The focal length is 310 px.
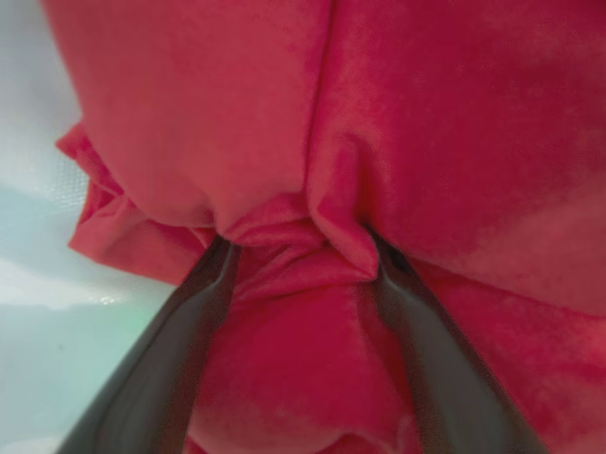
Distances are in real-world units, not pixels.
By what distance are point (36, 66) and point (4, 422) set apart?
0.116m

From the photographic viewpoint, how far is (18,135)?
0.241 ft

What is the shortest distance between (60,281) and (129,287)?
0.021m

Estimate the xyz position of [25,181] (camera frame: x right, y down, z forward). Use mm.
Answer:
(-76, -13, 81)

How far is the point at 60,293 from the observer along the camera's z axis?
9.8 centimetres

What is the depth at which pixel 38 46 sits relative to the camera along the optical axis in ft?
0.213

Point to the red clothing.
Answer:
[459,127]

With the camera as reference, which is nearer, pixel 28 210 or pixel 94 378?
pixel 28 210

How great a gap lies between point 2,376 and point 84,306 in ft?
0.110

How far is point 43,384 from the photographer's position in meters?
0.102

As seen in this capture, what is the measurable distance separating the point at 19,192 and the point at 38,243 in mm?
17

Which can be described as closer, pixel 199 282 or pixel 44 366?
pixel 199 282

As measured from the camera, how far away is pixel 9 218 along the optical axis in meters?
0.082

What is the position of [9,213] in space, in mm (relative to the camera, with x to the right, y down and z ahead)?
(-82, -4, 82)

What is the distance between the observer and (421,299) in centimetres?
7.6

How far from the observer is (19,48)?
6.4 cm

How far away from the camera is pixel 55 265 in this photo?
0.094 metres
